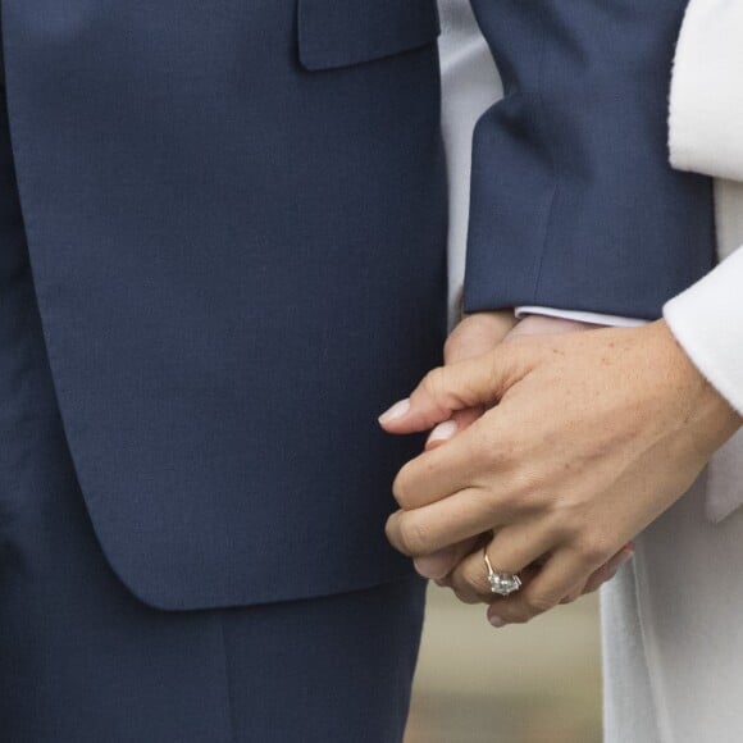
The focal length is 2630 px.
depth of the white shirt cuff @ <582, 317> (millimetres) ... 1070
